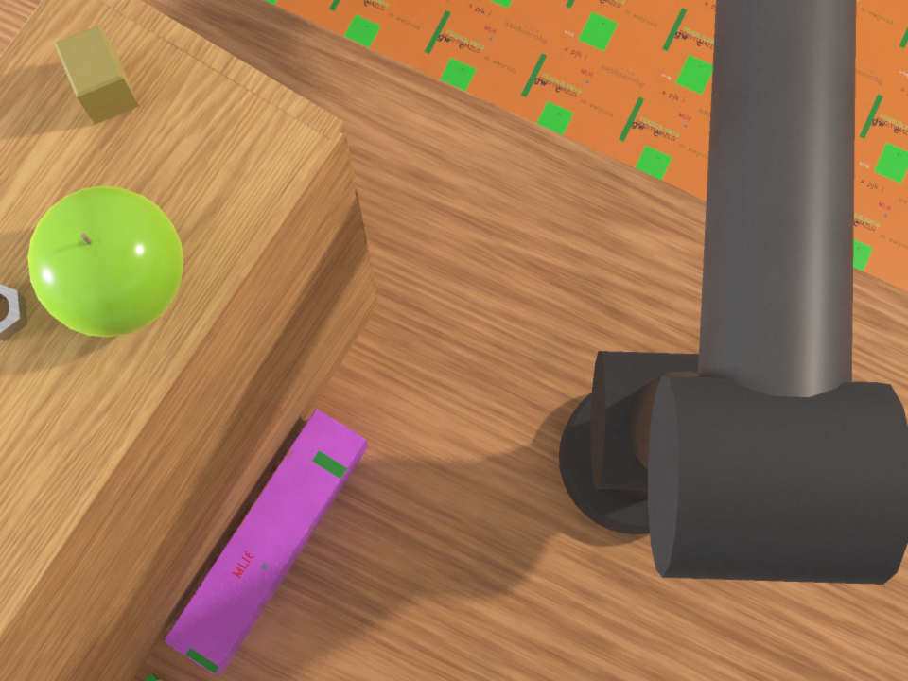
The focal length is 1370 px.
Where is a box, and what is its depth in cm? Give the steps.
Pixel: (267, 543)
Edge pixels: (191, 660), (343, 424)
Size in pixels = √((343 − 191)² + (660 − 424)²) = 281 px
Real size ≈ 20.7 cm
Depth = focal length × real size ÷ size in pixels = 1370 × 20.7 ÷ 281 = 100.9 cm
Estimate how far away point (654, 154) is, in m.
2.044
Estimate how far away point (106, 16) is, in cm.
74.5
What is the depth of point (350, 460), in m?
1.042
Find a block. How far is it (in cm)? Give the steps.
Pixel: (96, 74)
Edge pixels: (78, 33), (114, 116)
Size in pixels = √((114 − 78)² + (116 − 33)²) = 90 px
Real size ≈ 4.7 cm
Depth = focal length × real size ÷ size in pixels = 1370 × 4.7 ÷ 90 = 71.5 cm
